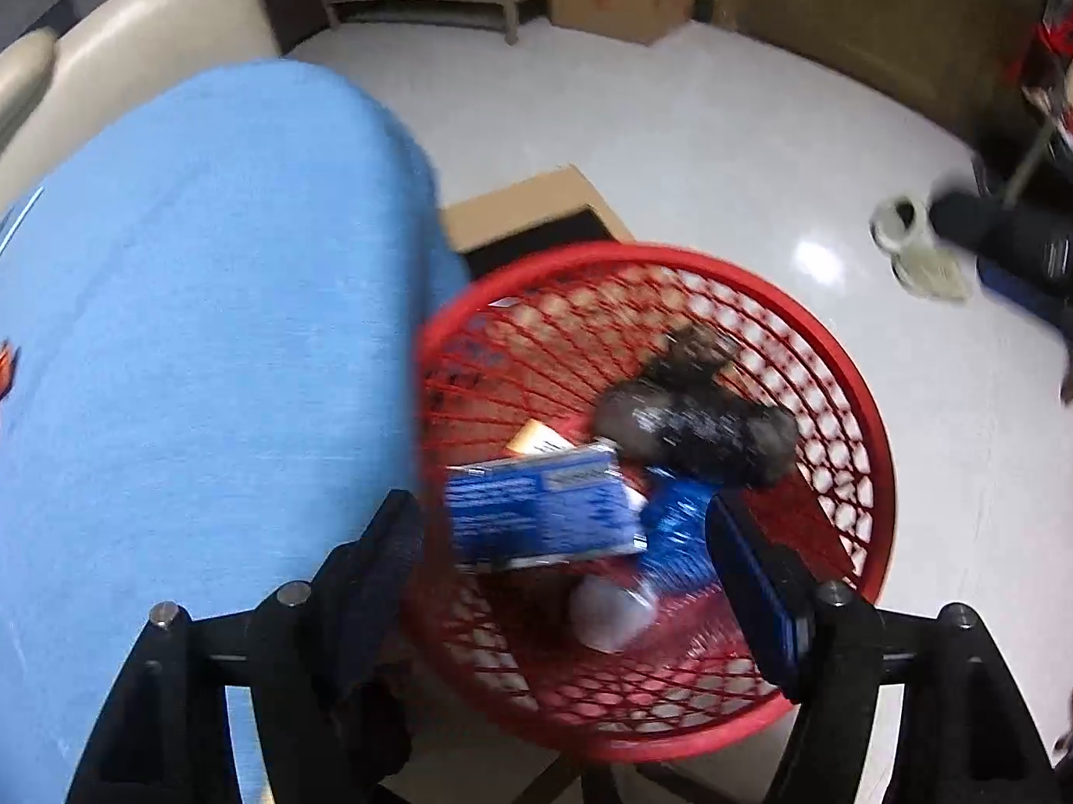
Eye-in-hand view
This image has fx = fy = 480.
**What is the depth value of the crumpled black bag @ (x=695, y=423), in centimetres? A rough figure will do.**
approximately 26 cm

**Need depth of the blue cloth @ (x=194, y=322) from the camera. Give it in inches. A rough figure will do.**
approximately 7 in

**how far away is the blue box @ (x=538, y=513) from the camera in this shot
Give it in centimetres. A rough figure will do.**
approximately 23 cm

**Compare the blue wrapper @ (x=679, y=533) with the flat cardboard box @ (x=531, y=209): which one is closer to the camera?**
the blue wrapper

